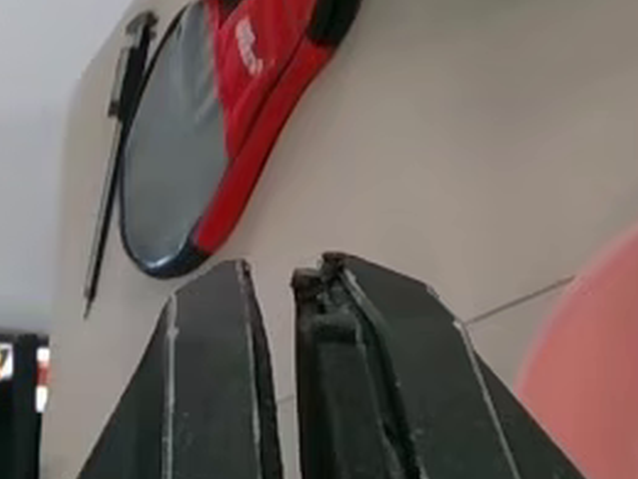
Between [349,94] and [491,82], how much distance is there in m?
0.10

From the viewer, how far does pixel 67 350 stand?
2.518ft

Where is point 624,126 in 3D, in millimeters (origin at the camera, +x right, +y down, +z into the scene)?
(90, -34, 302)

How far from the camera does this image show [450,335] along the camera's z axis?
8.1 centimetres

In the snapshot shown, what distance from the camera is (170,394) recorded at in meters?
0.07

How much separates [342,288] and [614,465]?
0.613 feet

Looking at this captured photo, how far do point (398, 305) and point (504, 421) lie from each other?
0.01 meters

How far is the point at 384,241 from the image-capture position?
404 millimetres

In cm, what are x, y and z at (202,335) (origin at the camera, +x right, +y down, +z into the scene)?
(-1.0, 0.8, 7.8)

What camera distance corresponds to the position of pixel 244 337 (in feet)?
0.26

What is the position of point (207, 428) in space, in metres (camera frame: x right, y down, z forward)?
(-0.008, 0.013, 0.069)

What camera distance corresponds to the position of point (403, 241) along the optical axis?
39.1cm

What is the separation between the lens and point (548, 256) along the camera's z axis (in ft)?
1.05

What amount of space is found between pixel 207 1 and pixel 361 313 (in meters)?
0.50

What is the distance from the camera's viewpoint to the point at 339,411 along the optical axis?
0.07 metres

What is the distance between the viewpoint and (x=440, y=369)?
0.250ft
